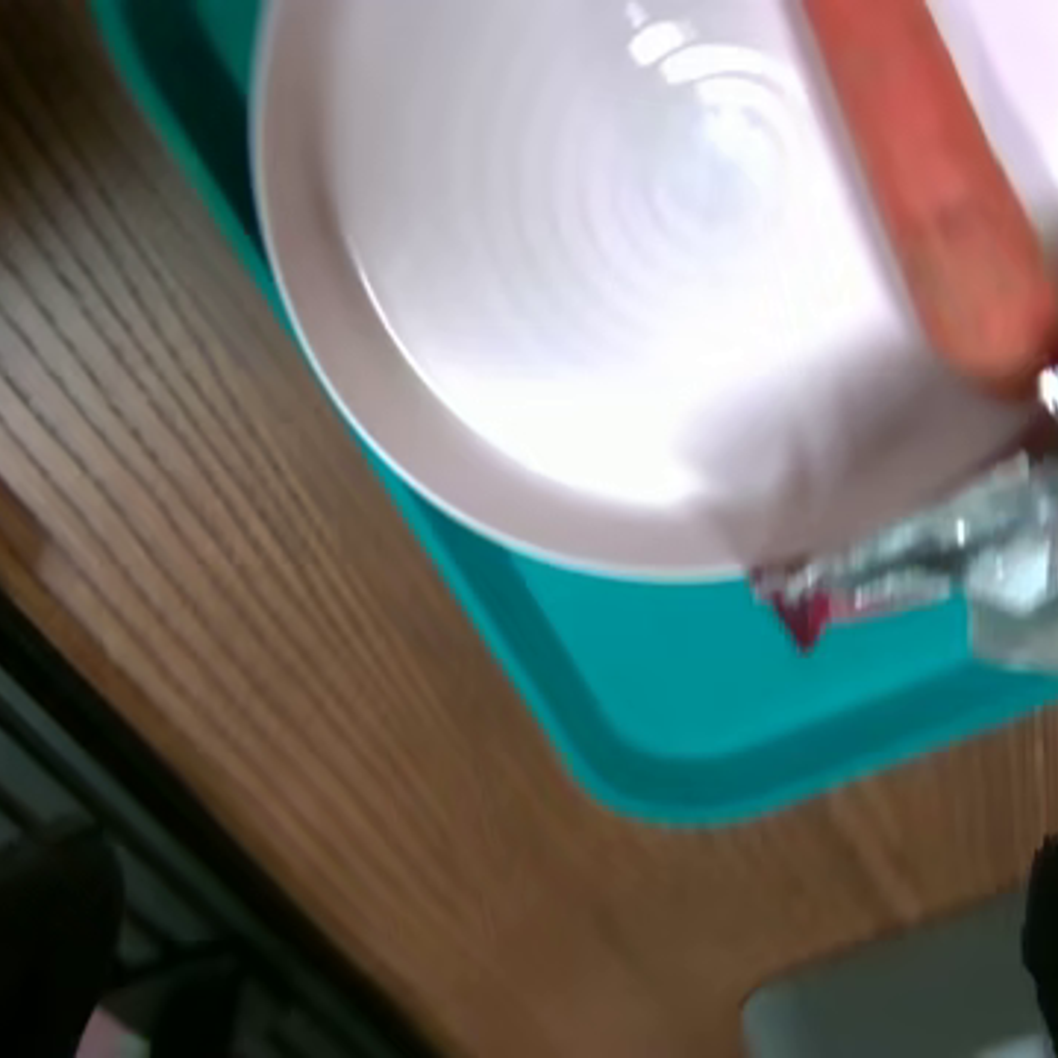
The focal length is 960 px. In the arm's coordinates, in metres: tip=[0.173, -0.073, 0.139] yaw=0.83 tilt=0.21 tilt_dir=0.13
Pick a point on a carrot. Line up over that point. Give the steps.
Carrot: at (988, 295)
Spot straight below the gripper: (472, 328)
Gap right in the picture ~ 0.103 m
Gap up in the picture ~ 0.015 m
Picture right, in the arm's axes = (cos(yaw), sin(yaw)) = (cos(0.83), sin(0.83)) = (0.675, 0.738)
Picture up, in the arm's axes = (-sin(yaw), cos(yaw)) = (-0.738, 0.675)
Move = gap right * picture right + gap up * picture up = 0.103 * (0.675, 0.738) + 0.015 * (-0.738, 0.675) = (0.058, 0.086) m
Target = tip + move = (0.173, -0.073) + (0.058, 0.086) = (0.231, 0.013) m
Length of the move = sqrt(0.058**2 + 0.086**2) = 0.104 m
Already lined up (within 0.02 m)? 0.104 >= 0.02, so no
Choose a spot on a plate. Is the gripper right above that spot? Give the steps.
Plate: at (583, 263)
Spot straight below the gripper: (472, 328)
Gap right in the picture ~ 0.024 m
Gap up in the picture ~ 0.014 m
Picture right, in the arm's axes = (cos(yaw), sin(yaw)) = (cos(0.83), sin(0.83)) = (0.675, 0.738)
Picture up, in the arm's axes = (-sin(yaw), cos(yaw)) = (-0.738, 0.675)
Move = gap right * picture right + gap up * picture up = 0.024 * (0.675, 0.738) + 0.014 * (-0.738, 0.675) = (0.006, 0.027) m
Target = tip + move = (0.173, -0.073) + (0.006, 0.027) = (0.179, -0.046) m
Length of the move = sqrt(0.006**2 + 0.027**2) = 0.028 m
Lined up (within 0.02 m)? 0.028 >= 0.02, so no
